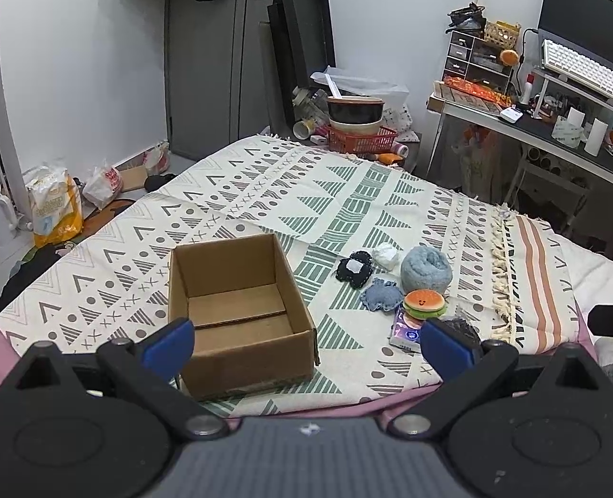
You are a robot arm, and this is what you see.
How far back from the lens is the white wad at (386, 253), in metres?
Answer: 0.589 metres.
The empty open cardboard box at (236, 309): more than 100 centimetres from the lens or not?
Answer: No.
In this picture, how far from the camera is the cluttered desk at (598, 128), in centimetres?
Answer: 65.2 centimetres.
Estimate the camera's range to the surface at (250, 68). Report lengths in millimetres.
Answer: 1428 millimetres.
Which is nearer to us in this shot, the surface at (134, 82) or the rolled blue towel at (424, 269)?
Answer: The rolled blue towel at (424, 269).
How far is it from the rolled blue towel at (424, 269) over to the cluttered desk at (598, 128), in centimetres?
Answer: 69.1 centimetres.
